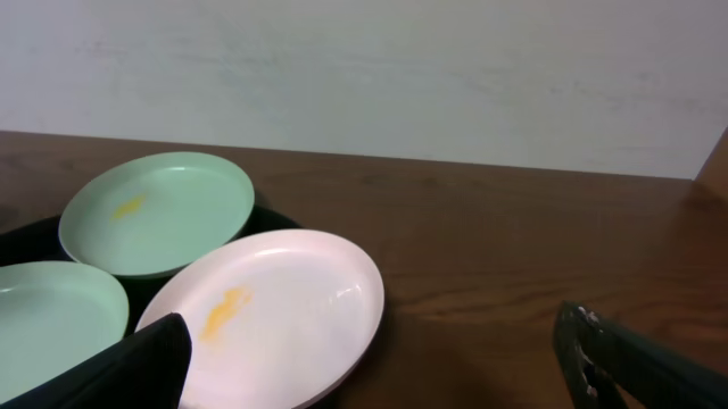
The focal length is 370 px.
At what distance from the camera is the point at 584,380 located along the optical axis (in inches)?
3.28

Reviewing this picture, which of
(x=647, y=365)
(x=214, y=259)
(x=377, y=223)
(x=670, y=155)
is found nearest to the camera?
(x=647, y=365)

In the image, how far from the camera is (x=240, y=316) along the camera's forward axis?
0.965 ft

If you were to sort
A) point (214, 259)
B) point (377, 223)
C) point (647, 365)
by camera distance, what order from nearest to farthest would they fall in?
1. point (647, 365)
2. point (214, 259)
3. point (377, 223)

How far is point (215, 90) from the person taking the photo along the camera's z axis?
0.563 meters

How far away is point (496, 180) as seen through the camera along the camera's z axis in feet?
1.873

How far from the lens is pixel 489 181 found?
56.5 centimetres

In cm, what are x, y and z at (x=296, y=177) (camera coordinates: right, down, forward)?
(-9.3, -3.7, 53.5)

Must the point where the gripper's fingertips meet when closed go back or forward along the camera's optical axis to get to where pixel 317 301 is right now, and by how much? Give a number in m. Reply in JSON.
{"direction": "forward", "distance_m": 0.211}

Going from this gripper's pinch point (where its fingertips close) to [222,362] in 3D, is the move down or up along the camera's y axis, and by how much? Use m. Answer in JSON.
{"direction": "down", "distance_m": 0.078}

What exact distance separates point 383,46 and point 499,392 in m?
0.451

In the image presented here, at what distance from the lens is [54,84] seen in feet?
1.853

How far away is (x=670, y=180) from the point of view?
2.015 feet

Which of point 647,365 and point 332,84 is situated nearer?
point 647,365

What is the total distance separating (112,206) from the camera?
1.266 feet

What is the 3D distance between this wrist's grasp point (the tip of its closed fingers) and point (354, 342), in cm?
18.3

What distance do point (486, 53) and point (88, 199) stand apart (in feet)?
1.740

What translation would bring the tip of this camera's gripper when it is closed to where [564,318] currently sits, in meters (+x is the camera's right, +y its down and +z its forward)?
(0.051, -0.006, -0.004)

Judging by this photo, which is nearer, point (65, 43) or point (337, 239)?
point (337, 239)

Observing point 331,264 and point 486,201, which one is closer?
point 331,264

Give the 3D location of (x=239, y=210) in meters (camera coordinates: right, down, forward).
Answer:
(-0.127, 0.008, 0.386)

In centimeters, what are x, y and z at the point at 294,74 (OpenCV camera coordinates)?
(-9.9, -19.1, 54.8)

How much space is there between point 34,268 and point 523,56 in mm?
618

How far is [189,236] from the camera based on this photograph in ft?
1.221

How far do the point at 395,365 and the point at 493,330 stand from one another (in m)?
0.095

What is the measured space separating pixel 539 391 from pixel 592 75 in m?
0.476
